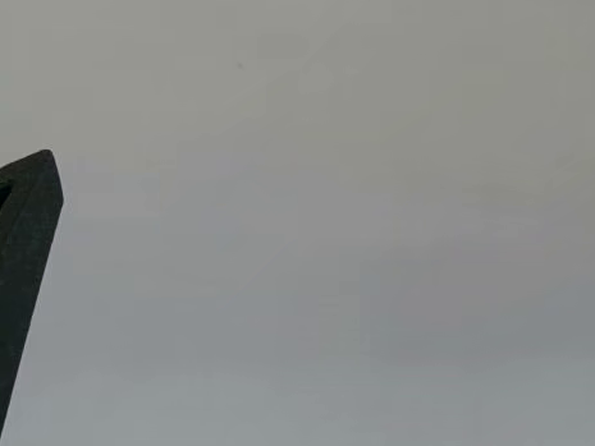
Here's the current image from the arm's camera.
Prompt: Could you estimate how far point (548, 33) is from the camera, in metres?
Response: Roughly 0.559 m

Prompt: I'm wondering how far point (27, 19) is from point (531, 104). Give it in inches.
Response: Roughly 13.4 in

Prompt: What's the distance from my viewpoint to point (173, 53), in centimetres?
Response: Roughly 53.4 cm

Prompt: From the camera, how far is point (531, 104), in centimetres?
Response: Roughly 49.0 cm

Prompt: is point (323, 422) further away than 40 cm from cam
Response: No

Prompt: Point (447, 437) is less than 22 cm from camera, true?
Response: No

